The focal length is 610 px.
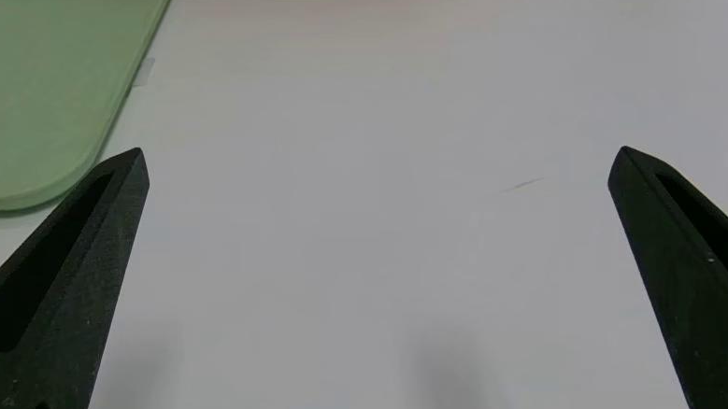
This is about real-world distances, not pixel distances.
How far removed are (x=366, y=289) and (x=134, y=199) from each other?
129 mm

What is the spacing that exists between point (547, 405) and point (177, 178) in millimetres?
178

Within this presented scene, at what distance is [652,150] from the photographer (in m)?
0.291

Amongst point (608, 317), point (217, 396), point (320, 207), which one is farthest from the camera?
point (320, 207)

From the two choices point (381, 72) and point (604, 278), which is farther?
point (381, 72)

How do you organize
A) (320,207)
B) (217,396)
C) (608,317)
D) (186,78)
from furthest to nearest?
(186,78)
(320,207)
(608,317)
(217,396)

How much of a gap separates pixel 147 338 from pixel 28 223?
0.086 m

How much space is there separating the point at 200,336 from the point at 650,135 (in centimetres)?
22.7

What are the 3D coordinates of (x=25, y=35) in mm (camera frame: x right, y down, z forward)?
(-210, -105, 360)

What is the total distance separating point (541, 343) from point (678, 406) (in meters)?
0.044

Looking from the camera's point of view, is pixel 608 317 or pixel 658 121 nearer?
pixel 608 317

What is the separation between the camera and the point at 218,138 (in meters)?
0.293

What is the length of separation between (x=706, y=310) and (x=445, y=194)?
17.9cm

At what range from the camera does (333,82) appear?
12.95 inches

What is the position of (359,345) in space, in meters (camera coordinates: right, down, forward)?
(-0.002, 0.049, 0.213)

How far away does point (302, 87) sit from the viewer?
0.324 m

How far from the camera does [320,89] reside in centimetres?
32.4

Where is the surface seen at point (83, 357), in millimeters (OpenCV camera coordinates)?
(-41, 22, 87)

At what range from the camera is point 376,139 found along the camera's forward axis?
0.293 m

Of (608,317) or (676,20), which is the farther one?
(676,20)

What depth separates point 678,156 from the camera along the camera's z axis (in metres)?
0.288

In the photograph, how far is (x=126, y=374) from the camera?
202 millimetres

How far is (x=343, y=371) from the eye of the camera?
0.205m
